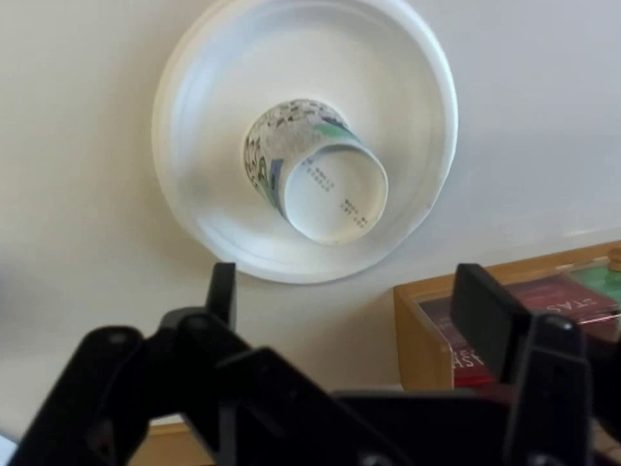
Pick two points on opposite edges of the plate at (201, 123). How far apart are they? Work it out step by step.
Physical span ~ 22.5 cm
Opposite edges: (152, 142), (456, 142)
Span in pixels = 456 - 152 = 304 px
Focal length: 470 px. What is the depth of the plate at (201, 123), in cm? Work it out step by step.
Depth = focal length * physical span / span in pixels = 470 * 22.5 / 304 = 34.8 cm
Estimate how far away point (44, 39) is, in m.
0.321
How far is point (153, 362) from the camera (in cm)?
11.2
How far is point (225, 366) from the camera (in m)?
0.094
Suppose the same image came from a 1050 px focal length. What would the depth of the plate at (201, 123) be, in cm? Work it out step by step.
Depth = focal length * physical span / span in pixels = 1050 * 22.5 / 304 = 77.7 cm
